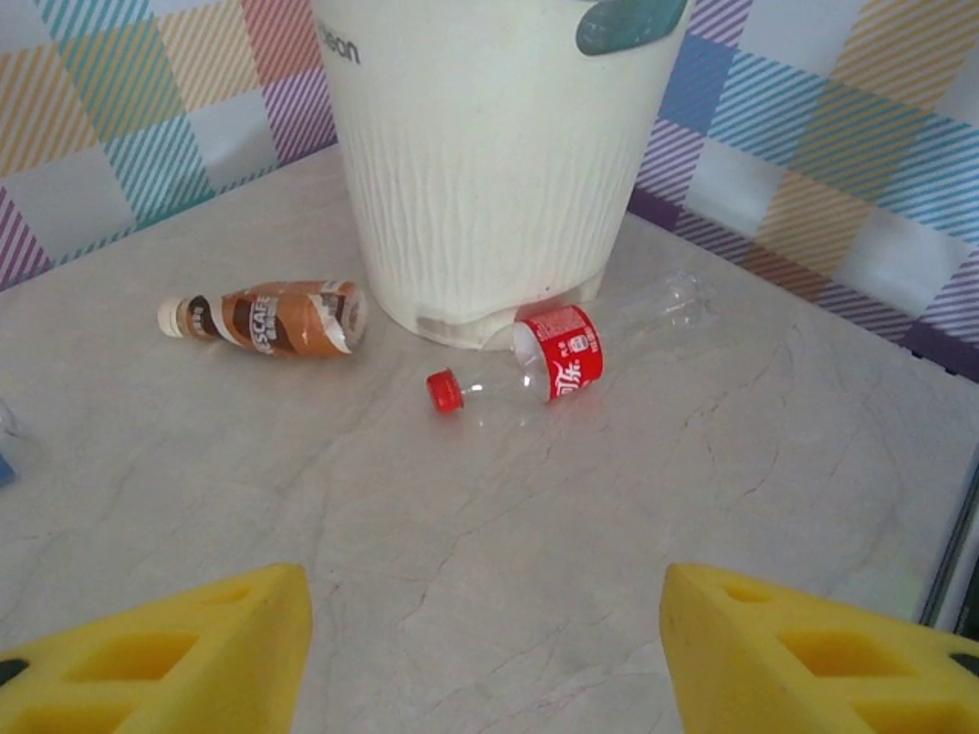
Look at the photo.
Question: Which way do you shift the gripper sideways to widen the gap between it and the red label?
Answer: left

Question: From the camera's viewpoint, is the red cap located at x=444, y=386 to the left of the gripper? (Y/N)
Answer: Y

